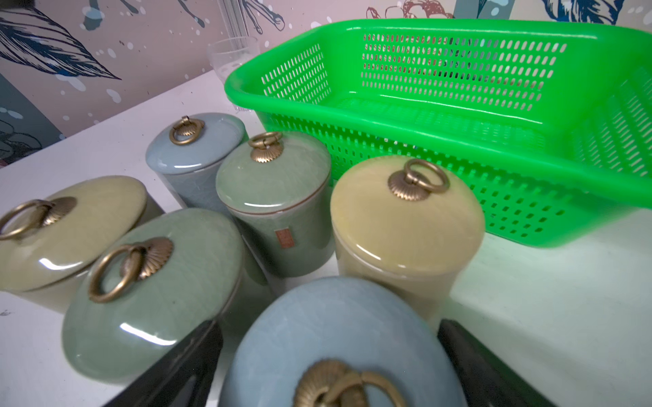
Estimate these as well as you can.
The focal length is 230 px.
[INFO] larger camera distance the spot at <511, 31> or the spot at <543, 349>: the spot at <511, 31>
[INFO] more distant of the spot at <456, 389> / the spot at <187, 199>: the spot at <187, 199>
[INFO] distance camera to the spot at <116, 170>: 322 millimeters
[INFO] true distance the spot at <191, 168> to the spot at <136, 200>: 39 millimeters
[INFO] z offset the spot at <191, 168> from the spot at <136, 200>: 24 millimeters
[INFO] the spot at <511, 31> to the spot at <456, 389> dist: 358 millimeters
